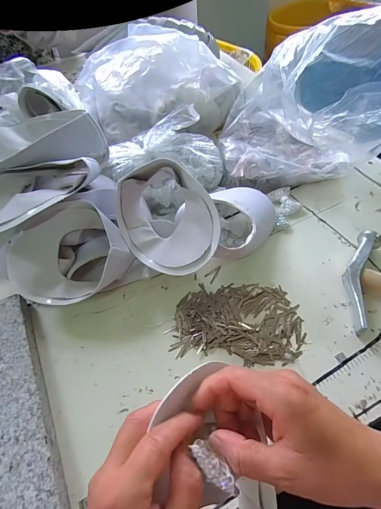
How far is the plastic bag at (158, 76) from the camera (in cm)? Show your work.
Opposite edges: (75, 84), (242, 84)
Physical size ≈ 31.6 cm
Size in pixels = 242 - 75 = 167 px
Focal length ≈ 300 px
Distance = focal length × physical size / size in pixels = 300 × 31.6 / 167 = 56.8 cm
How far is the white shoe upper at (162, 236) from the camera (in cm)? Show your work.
Opposite edges: (168, 159), (168, 275)
Physical size ≈ 15.0 cm
Size in pixels = 275 - 159 = 116 px
Distance = focal length × physical size / size in pixels = 300 × 15.0 / 116 = 38.8 cm
